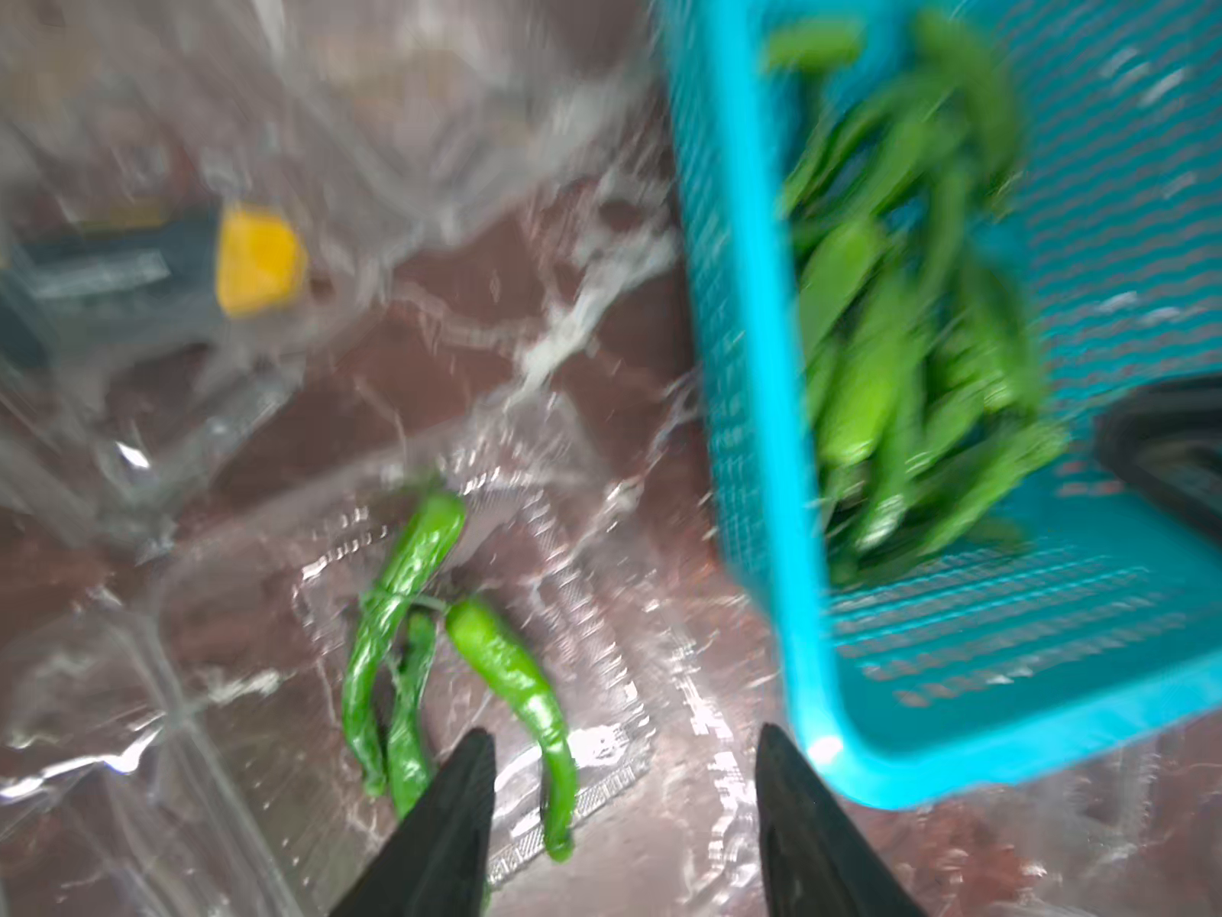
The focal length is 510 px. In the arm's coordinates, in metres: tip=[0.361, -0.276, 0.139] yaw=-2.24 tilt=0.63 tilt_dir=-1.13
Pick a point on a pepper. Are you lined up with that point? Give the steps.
Pepper: at (483, 638)
Spot straight below the gripper: (530, 616)
Error right in the picture ≈ -0.018 m
Error up in the picture ≈ -0.004 m
Picture right, in the arm's axes = (cos(yaw), sin(yaw)) = (cos(-2.24), sin(-2.24)) = (-0.620, -0.784)
Picture up, in the arm's axes = (-sin(yaw), cos(yaw)) = (0.784, -0.620)
Move = error right × picture right + error up × picture up = -0.018 × (-0.620, -0.784) + (-0.004) × (0.784, -0.620) = (0.008, 0.017) m
Goal = tip + move = (0.361, -0.276) + (0.008, 0.017) = (0.369, -0.259) m
Distance to move = √(0.008² + 0.017²) = 0.019 m
Lined up (within 0.02 m)? 0.019 < 0.02, so yes
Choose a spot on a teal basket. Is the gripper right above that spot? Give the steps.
Teal basket: at (982, 673)
Spot straight below the gripper: (530, 616)
Error right in the picture ≈ 0.132 m
Error up in the picture ≈ -0.009 m
Picture right, in the arm's axes = (cos(yaw), sin(yaw)) = (cos(-2.24), sin(-2.24)) = (-0.620, -0.784)
Picture up, in the arm's axes = (-sin(yaw), cos(yaw)) = (0.784, -0.620)
Move = error right × picture right + error up × picture up = 0.132 × (-0.620, -0.784) + (-0.009) × (0.784, -0.620) = (-0.089, -0.098) m
Goal = tip + move = (0.361, -0.276) + (-0.089, -0.098) = (0.272, -0.374) m
Distance to move = √((-0.089)² + (-0.098)²) = 0.132 m
Lined up (within 0.02 m)? 0.132 ≥ 0.02, so no
